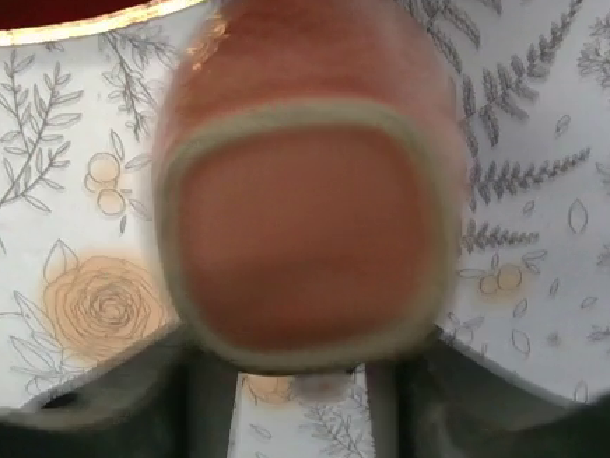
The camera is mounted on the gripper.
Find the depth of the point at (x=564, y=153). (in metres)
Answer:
0.170 metres
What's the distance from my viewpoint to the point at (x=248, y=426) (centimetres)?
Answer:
21.2 centimetres
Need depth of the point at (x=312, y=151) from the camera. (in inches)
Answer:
3.8 inches
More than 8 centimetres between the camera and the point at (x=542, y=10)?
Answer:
Yep
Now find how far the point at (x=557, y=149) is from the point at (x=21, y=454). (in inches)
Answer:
6.3 inches
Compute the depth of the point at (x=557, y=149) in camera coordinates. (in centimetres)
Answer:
17.0 centimetres
